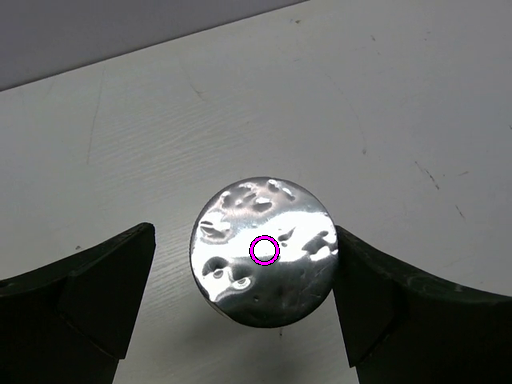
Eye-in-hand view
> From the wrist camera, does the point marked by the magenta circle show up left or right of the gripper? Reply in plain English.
From what I can see, right.
